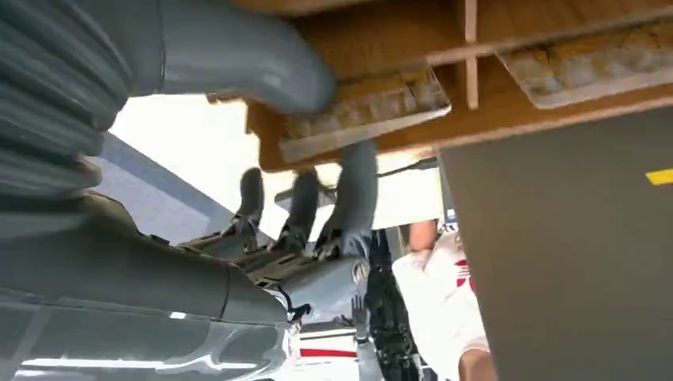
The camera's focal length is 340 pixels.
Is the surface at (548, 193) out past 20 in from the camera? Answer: nope
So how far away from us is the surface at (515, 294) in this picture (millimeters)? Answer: 232 mm
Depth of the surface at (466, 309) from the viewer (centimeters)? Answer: 74.0 cm
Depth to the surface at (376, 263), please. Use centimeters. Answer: 213.7 cm
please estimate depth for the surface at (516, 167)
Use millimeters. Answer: 303 mm
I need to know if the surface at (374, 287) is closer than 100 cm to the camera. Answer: nope
